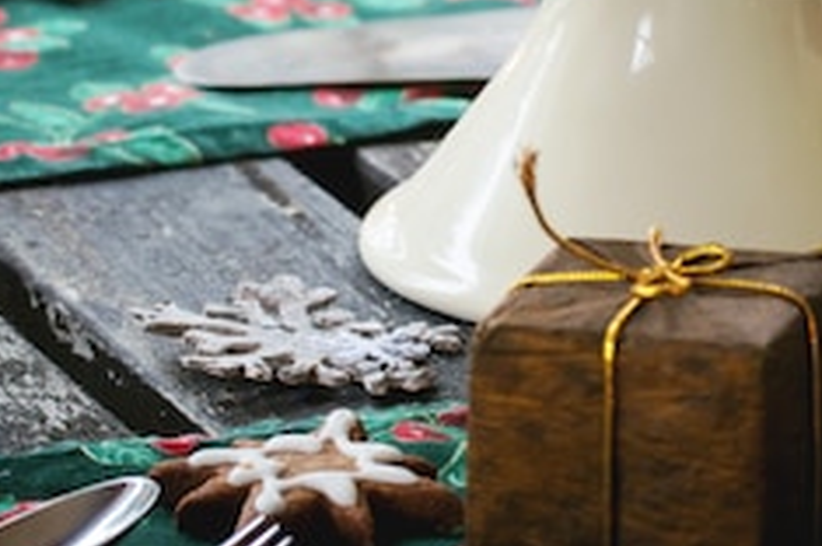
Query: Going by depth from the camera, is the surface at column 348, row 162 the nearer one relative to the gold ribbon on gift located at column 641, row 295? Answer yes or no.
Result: No
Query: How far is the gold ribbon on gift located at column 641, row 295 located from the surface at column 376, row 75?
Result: ~0.31 meters
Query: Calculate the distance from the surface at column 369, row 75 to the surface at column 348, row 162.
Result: About 0.03 meters, straight-line.
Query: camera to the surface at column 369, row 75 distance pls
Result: Depth: 1.30 meters.
